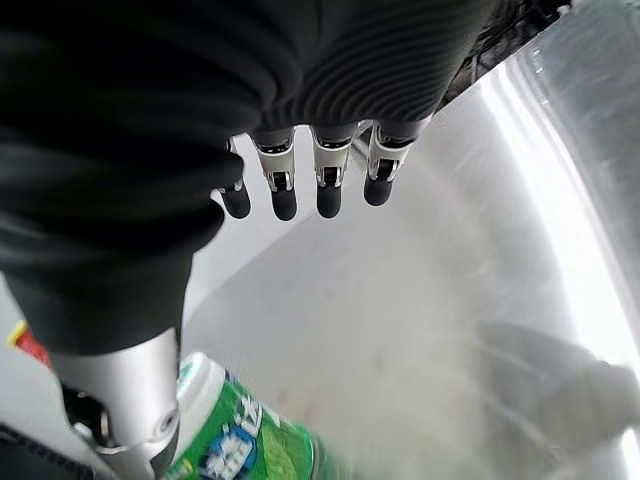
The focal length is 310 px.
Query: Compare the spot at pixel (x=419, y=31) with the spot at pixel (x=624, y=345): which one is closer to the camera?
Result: spot at pixel (x=419, y=31)
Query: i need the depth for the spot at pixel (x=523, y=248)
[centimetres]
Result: 21.4
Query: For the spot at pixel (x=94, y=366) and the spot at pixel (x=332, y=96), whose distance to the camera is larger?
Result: spot at pixel (x=332, y=96)
